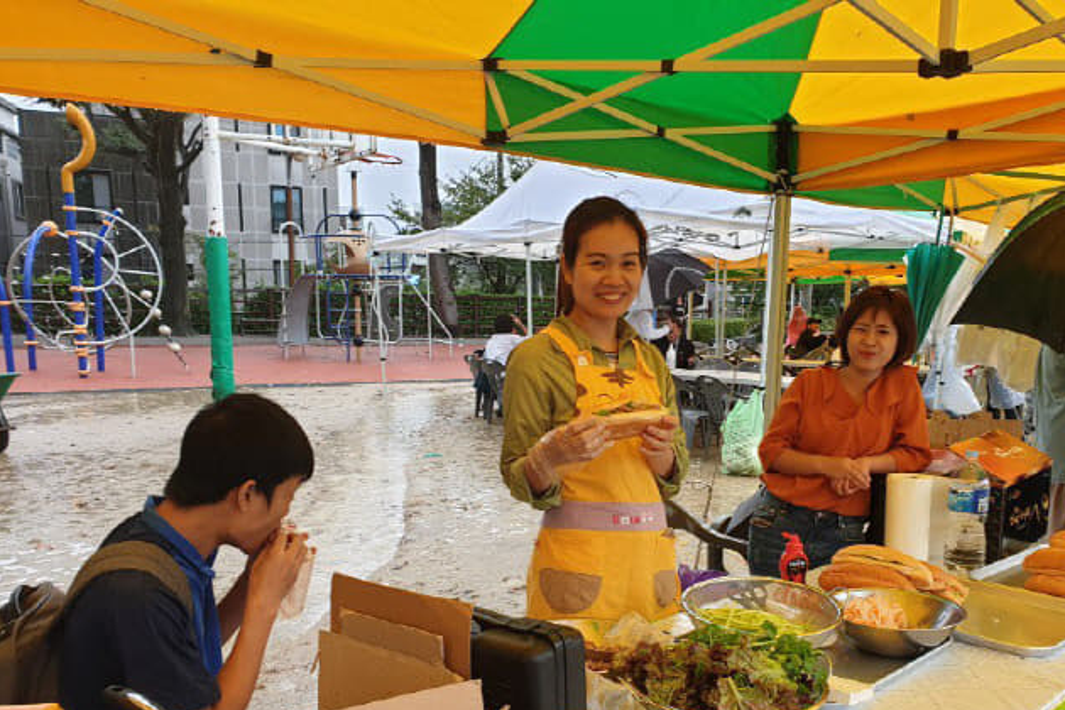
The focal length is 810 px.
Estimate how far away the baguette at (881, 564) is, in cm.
224.0
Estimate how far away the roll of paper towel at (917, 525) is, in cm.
257.6
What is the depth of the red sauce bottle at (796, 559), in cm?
237.3
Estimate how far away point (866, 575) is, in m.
2.209
